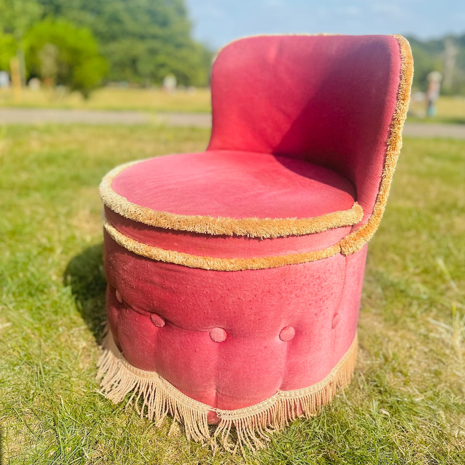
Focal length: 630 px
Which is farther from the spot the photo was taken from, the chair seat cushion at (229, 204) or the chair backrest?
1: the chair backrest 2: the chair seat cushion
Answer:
1
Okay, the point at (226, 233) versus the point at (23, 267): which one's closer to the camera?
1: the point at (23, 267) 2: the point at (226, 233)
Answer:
2
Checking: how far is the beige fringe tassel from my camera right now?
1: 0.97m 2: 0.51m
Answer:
1
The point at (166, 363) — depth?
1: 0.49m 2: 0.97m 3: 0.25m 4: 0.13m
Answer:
2
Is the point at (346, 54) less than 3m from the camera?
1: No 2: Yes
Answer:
2
